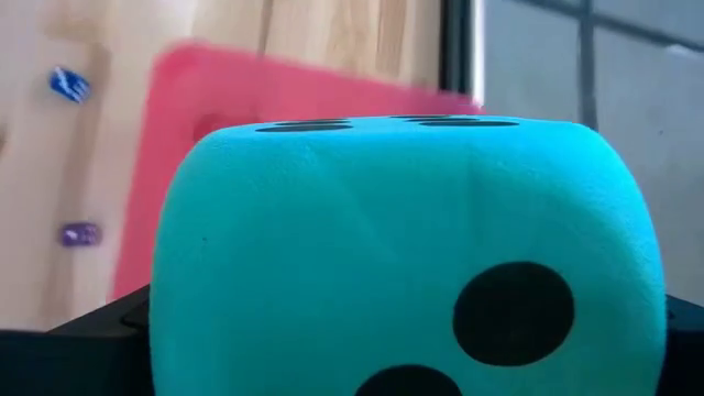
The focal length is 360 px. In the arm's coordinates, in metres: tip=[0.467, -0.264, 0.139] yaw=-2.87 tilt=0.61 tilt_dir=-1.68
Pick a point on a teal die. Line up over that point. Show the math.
Teal die: pixel (409, 254)
Going straight down, the gripper lands at: (384, 258)
Error right in the image ≈ -0.017 m (measured parallel to the ground, though from here the point appears right of the landing spot)
Error up in the image ≈ -0.001 m
Image right, in the arm's axes = (cos(yaw), sin(yaw)) = (cos(-2.87), sin(-2.87)) = (-0.963, -0.268)
Image up, in the arm's axes = (-sin(yaw), cos(yaw)) = (0.268, -0.963)
Move = error right · image right + error up · image up = -0.017 · (-0.963, -0.268) + (-0.001) · (0.268, -0.963) = (0.016, 0.006) m
Target = tip + move = (0.467, -0.264) + (0.016, 0.006) = (0.483, -0.258) m
Length of the move = √(0.016² + 0.006²) = 0.017 m
Lined up before the move (within 0.02 m)? 0.017 < 0.02, so yes
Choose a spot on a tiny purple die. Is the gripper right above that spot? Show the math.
Tiny purple die: pixel (79, 232)
Going straight down, the gripper lands at: (384, 258)
Error right in the image ≈ -0.134 m
Error up in the image ≈ 0.017 m
Image right, in the arm's axes = (cos(yaw), sin(yaw)) = (cos(-2.87), sin(-2.87)) = (-0.963, -0.268)
Image up, in the arm's axes = (-sin(yaw), cos(yaw)) = (0.268, -0.963)
Move = error right · image right + error up · image up = -0.134 · (-0.963, -0.268) + 0.017 · (0.268, -0.963) = (0.134, 0.020) m
Target = tip + move = (0.467, -0.264) + (0.134, 0.020) = (0.601, -0.244) m
Length of the move = √(0.134² + 0.020²) = 0.135 m
Lined up (within 0.02 m)? 0.135 ≥ 0.02, so no
